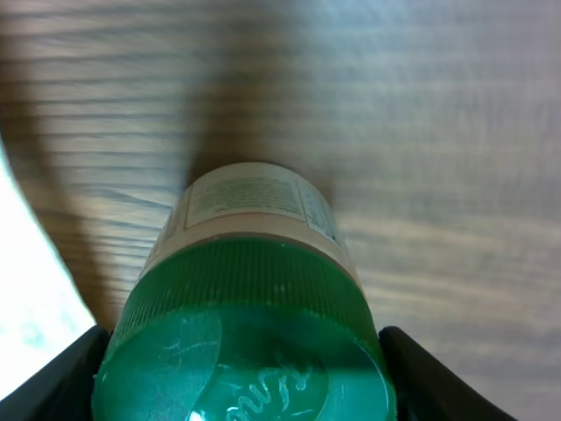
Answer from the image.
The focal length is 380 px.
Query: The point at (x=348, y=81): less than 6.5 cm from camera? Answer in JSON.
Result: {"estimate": false}
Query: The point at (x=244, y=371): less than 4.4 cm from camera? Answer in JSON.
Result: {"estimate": false}
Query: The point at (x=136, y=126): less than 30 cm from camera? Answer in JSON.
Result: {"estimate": true}
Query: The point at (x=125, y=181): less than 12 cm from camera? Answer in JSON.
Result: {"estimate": false}
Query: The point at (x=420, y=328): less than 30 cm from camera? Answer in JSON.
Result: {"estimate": true}
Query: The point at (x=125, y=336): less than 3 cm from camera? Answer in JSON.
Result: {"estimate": false}
